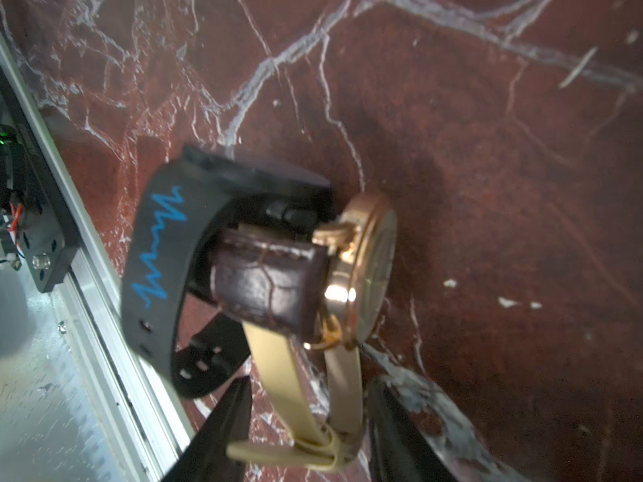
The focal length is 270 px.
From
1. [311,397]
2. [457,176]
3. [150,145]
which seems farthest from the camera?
[150,145]

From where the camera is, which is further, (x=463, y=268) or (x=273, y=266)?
(x=463, y=268)

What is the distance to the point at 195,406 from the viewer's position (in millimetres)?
152

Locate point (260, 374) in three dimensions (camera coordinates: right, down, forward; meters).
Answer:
(-0.018, 0.036, 0.078)

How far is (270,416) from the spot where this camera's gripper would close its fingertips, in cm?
4.7

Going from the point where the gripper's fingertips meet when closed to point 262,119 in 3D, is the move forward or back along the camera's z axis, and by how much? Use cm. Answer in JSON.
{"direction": "forward", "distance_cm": 1.8}

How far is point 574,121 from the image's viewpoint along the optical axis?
7.3cm

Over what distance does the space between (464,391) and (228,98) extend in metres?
0.141

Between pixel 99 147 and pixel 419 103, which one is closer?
pixel 419 103

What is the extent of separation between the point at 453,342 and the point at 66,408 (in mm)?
305

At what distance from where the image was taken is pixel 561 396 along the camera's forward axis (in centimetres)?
8.0

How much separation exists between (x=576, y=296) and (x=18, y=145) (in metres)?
0.337

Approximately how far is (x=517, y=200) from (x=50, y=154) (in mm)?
299

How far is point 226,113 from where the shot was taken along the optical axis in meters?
0.122

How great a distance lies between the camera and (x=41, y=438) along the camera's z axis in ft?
0.814

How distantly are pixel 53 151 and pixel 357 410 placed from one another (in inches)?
10.75

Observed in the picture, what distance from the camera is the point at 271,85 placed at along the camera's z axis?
0.361ft

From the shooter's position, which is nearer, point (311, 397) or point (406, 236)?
point (406, 236)

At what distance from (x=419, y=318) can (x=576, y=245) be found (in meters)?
0.045

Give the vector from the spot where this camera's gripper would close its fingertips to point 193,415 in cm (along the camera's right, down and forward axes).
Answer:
(-6.9, 4.5, 5.8)

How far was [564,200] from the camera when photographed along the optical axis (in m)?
0.076

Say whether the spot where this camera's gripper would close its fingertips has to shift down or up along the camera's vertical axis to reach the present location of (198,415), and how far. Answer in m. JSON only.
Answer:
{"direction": "down", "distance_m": 0.044}

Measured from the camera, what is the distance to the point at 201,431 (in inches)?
2.71

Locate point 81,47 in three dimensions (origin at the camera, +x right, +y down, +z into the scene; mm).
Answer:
(-161, -121, 170)

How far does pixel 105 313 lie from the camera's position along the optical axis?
183 millimetres

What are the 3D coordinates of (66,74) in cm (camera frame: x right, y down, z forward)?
(-18.3, -11.2, 18.1)

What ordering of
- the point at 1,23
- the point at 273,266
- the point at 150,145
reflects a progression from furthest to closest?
the point at 1,23
the point at 150,145
the point at 273,266
